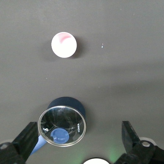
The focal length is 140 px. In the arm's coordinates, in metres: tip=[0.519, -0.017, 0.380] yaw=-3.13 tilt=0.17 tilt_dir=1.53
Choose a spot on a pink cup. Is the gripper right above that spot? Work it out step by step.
Pink cup: pixel (64, 44)
Where the gripper would land: (87, 66)
Error right in the picture ≈ -0.070 m
Error up in the picture ≈ 0.085 m
Picture right, in the arm's axes = (cos(yaw), sin(yaw)) = (cos(-3.13), sin(-3.13)) = (-1.000, -0.012)
Picture up, in the arm's axes = (-sin(yaw), cos(yaw)) = (0.012, -1.000)
Move = error right · picture right + error up · picture up = -0.070 · (-1.000, -0.012) + 0.085 · (0.012, -1.000) = (0.071, -0.084) m
Goal = tip + move = (0.519, -0.017) + (0.071, -0.084) = (0.590, -0.101) m
Length of the move = √(0.071² + (-0.084)²) = 0.110 m
Lined up (within 0.02 m)? 0.110 ≥ 0.02, so no
